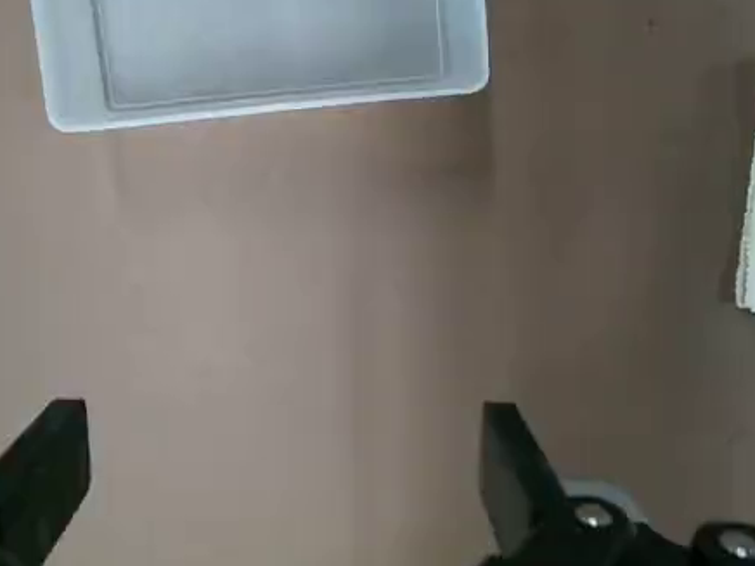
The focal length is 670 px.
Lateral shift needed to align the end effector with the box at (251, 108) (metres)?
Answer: 0.052 m left
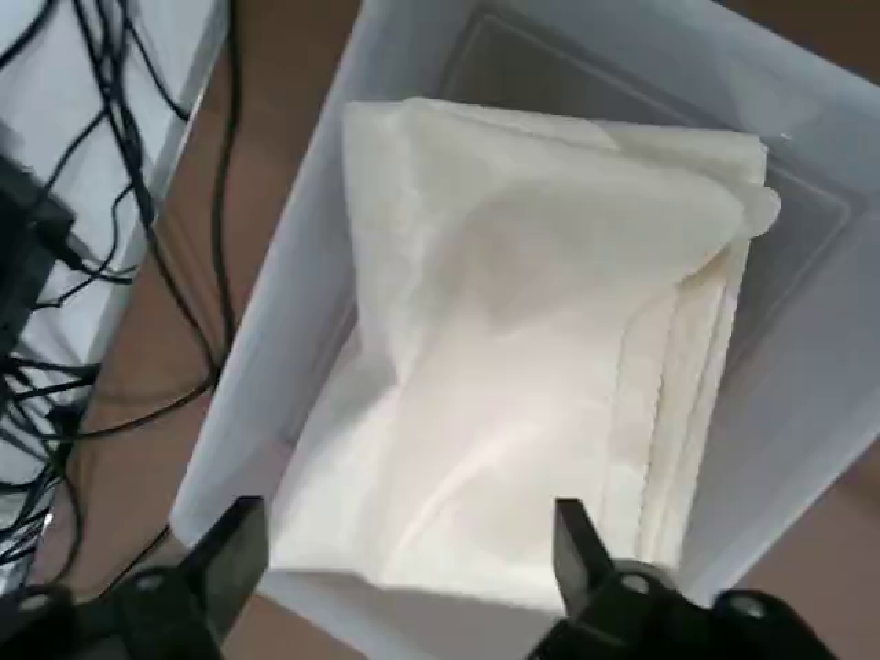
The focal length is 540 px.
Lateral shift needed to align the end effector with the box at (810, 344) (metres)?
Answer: 0.179 m right
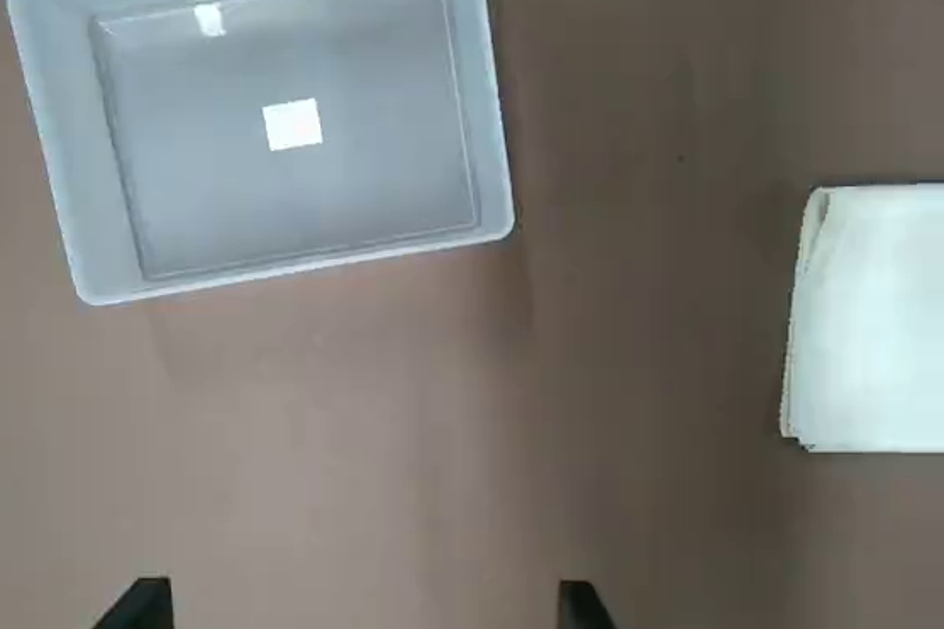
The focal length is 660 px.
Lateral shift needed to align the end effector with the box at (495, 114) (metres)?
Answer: 0.066 m right
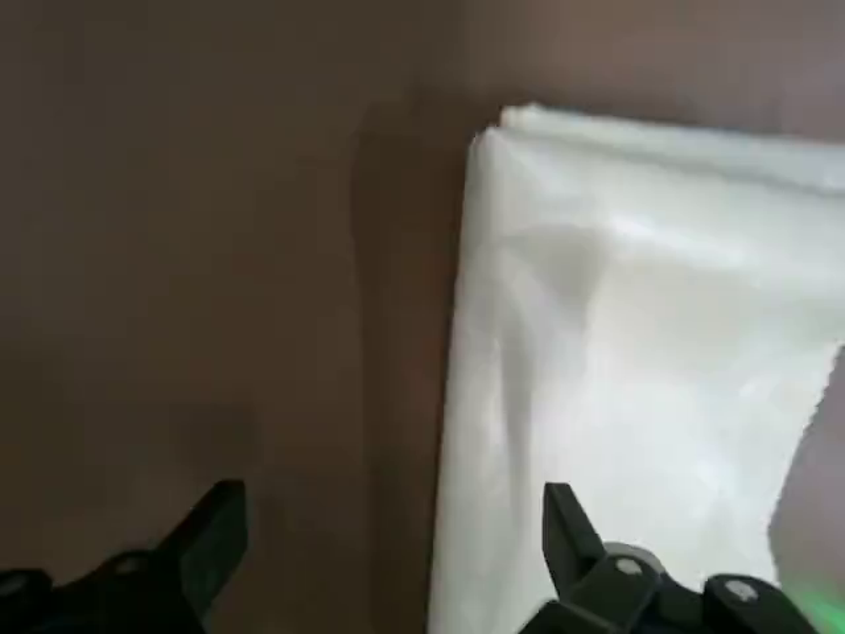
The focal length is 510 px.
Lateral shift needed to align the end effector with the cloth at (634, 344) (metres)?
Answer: 0.086 m right
